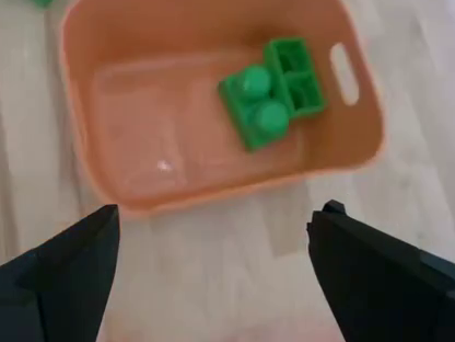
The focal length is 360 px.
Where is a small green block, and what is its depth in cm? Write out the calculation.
Position in the image: (258, 113)
Opposite edges: (239, 72), (272, 141)
Apparent size = sqrt((272 - 239)^2 + (141 - 72)^2) = 76 px
Physical size ≈ 5.8 cm
Distance from the camera = focal length * physical size / apparent size = 360 * 5.8 / 76 = 27.5 cm
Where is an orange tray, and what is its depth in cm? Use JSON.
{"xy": [156, 38], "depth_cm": 27.3}
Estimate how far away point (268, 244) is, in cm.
28.4
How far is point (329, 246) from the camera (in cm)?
9.0
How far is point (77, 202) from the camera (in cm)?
26.0
